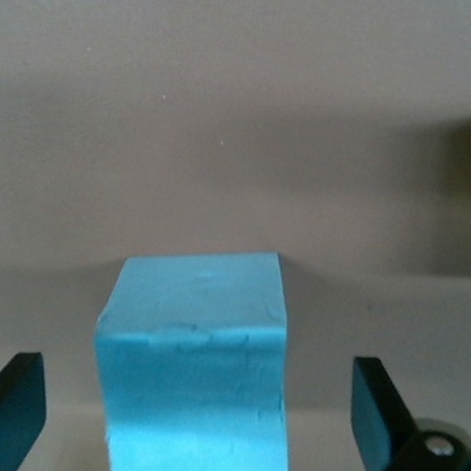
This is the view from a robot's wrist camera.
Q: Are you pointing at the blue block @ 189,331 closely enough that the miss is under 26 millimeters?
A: Yes
